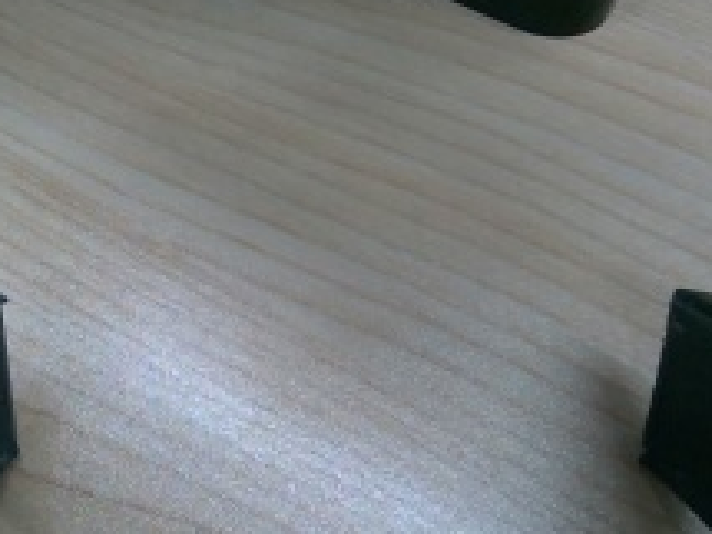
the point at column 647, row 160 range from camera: 0.127 m
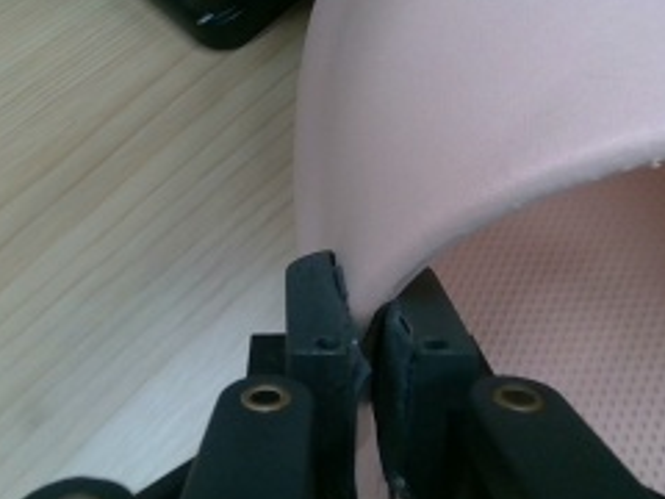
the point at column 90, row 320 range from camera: 0.170 m
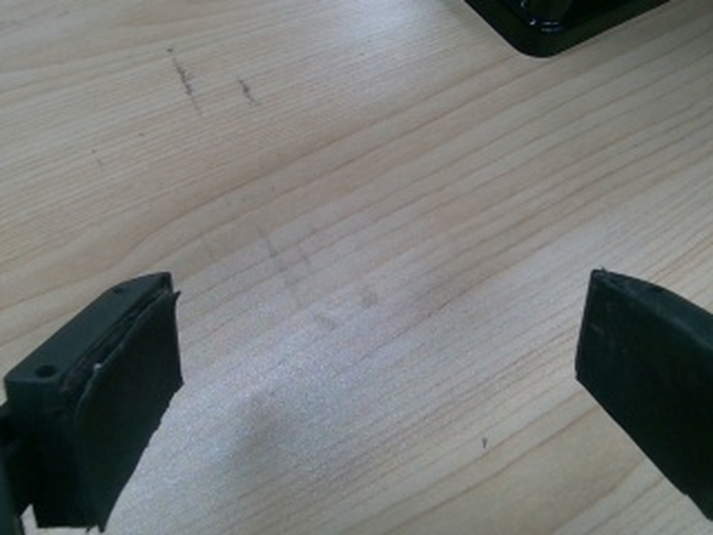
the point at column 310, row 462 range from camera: 0.135 m
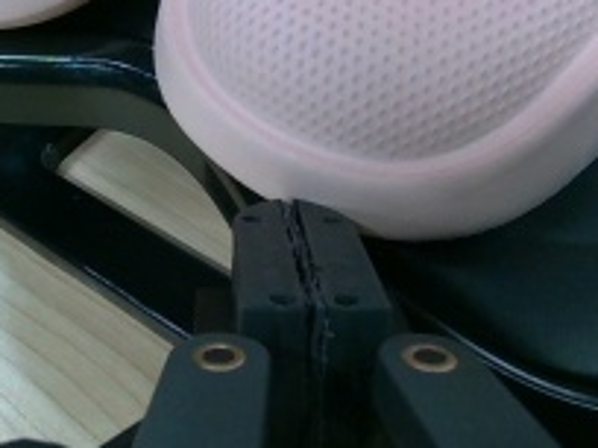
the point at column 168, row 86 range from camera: 0.132 m
